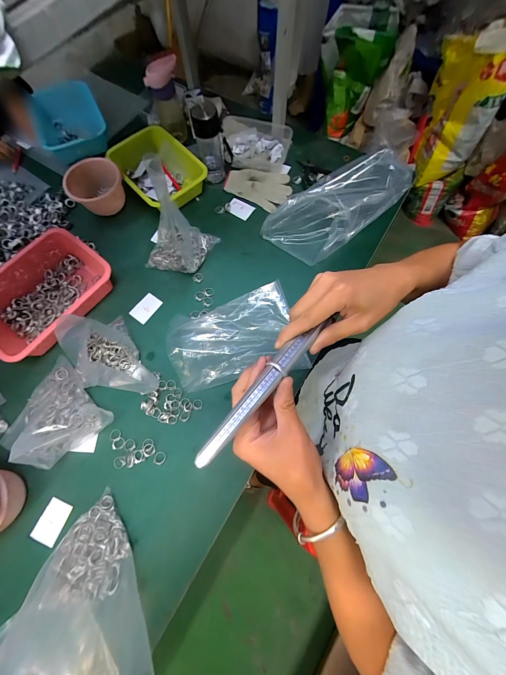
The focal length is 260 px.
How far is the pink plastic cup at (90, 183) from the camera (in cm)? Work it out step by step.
Edges: (62, 187), (124, 188)
Real span ≈ 17.6 cm
Apparent span = √((124 − 62)² + (188 − 187)²) = 62 px
Distance = focal length × real span ÷ apparent span = 260 × 17.6 ÷ 62 = 73.8 cm
